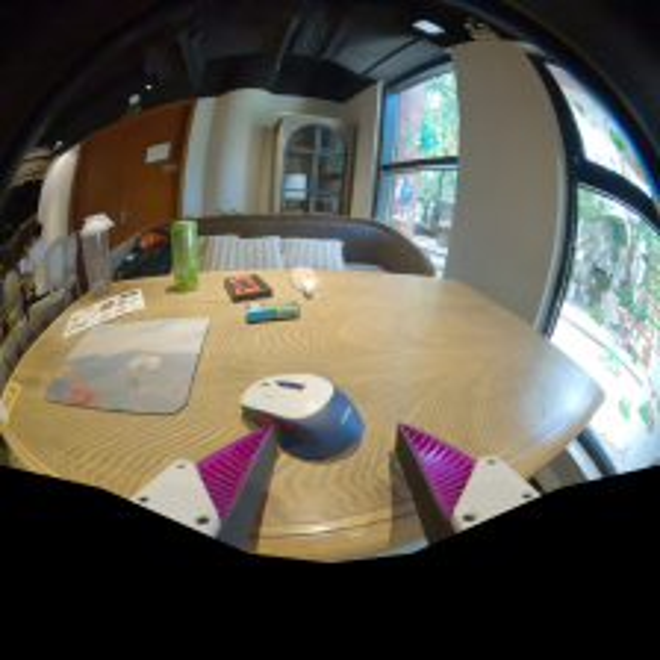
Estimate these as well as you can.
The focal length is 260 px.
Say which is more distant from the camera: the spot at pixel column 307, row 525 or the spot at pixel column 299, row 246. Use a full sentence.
Of the spot at pixel column 307, row 525 and the spot at pixel column 299, row 246, the one with the larger depth is the spot at pixel column 299, row 246.
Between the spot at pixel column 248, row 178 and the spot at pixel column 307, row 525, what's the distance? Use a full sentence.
Taking depth into account, the spot at pixel column 248, row 178 and the spot at pixel column 307, row 525 are 3.02m apart.
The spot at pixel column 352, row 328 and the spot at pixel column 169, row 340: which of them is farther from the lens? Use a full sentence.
Depth comparison of the spot at pixel column 352, row 328 and the spot at pixel column 169, row 340: the farther is the spot at pixel column 352, row 328.
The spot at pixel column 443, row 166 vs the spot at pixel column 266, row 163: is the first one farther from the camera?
no
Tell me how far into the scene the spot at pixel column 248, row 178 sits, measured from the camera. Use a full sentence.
Relative to the camera, the spot at pixel column 248, row 178 sits at a depth of 2.39m.
